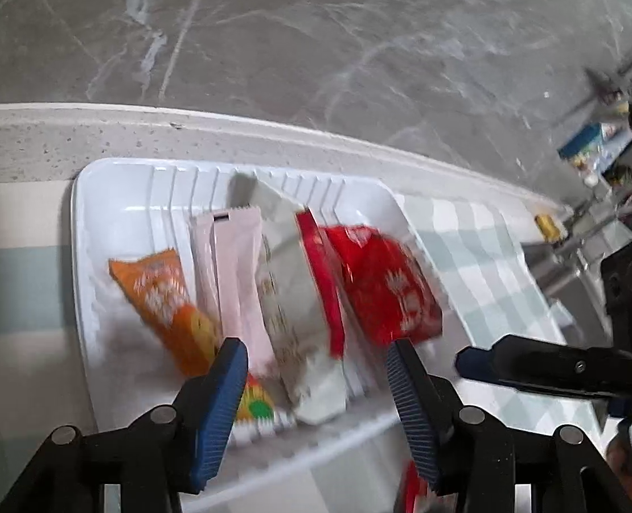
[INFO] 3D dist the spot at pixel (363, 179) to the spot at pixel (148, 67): 21 centimeters
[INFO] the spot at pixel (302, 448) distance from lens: 16 centimeters
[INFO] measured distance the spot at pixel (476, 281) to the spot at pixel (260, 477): 35 centimeters
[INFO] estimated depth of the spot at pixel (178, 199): 23 centimeters
